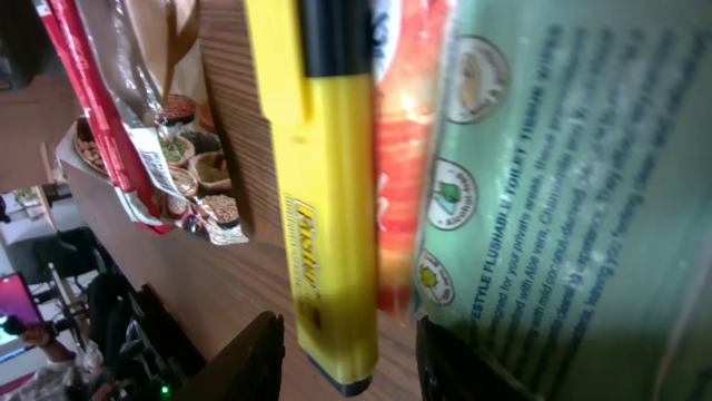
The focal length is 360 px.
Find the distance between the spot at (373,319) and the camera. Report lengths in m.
0.086
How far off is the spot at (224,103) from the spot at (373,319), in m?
0.126
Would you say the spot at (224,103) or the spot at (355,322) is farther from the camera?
spot at (224,103)
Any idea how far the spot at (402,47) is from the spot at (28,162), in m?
0.852
